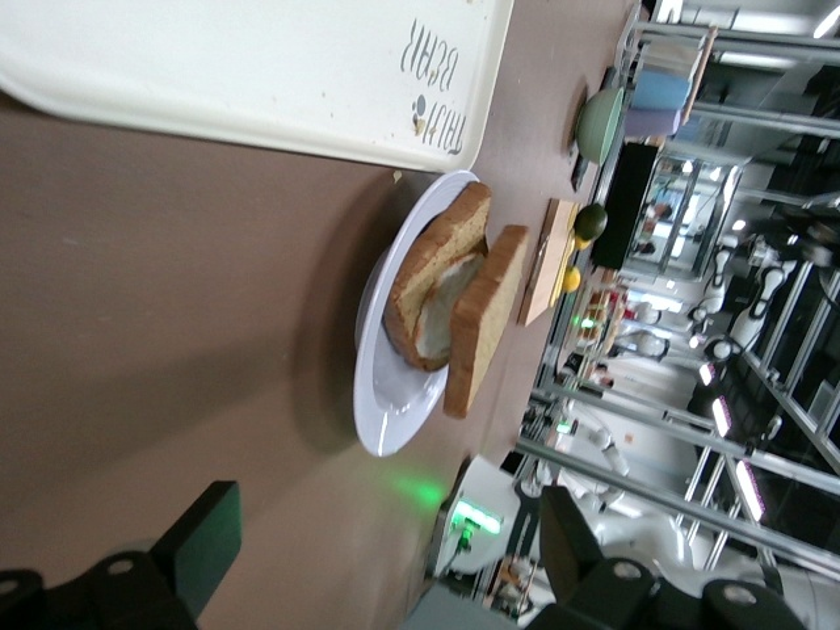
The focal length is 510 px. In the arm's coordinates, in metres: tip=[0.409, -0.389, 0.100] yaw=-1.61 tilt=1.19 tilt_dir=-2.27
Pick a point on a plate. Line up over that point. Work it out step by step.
Plate: pixel (391, 400)
Going straight down, the gripper lands at: (151, 401)
Error right in the picture ~ 0.148 m
Error up in the picture ~ -0.140 m
Picture right, in the arm's axes = (cos(yaw), sin(yaw)) = (cos(-1.61), sin(-1.61)) = (-0.039, -0.999)
Picture up, in the arm's axes = (-sin(yaw), cos(yaw)) = (0.999, -0.039)
Move = error right * picture right + error up * picture up = 0.148 * (-0.039, -0.999) + (-0.140) * (0.999, -0.039) = (-0.146, -0.142) m
Goal = tip + move = (0.409, -0.389) + (-0.146, -0.142) = (0.263, -0.531) m
Length of the move = sqrt((-0.146)**2 + (-0.142)**2) = 0.204 m
Lined up before the move (within 0.02 m)? 0.204 >= 0.02, so no
